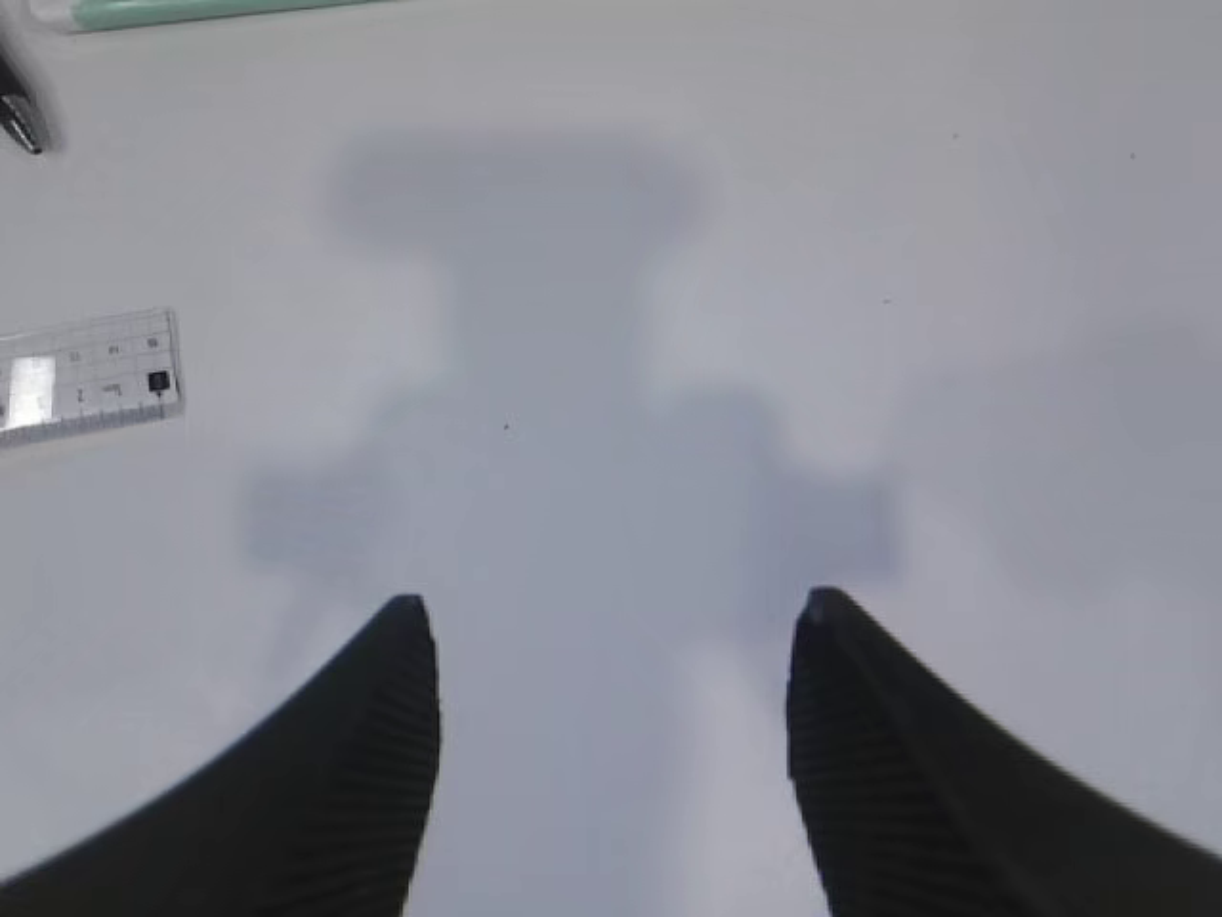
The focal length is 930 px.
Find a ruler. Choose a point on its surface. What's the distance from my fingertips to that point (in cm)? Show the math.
Where the fingertips would meet: pixel (606, 619), depth: about 12.1 cm
Ruler: pixel (86, 375), depth: about 25.0 cm
Ahead = object depth - fingertip depth = 25.0 - 12.1 = 12.9 cm
Right of the fingertips: about -13.9 cm
Down from the fingertips: about -3.8 cm
Total distance = sqrt(ahead^2 + right^2 + down^2) = sqrt(12.9^2 + (-13.9)^2 + (-3.8)^2) = 19.3 cm
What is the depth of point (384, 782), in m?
0.095
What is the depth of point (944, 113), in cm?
24.1
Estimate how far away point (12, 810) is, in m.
0.237
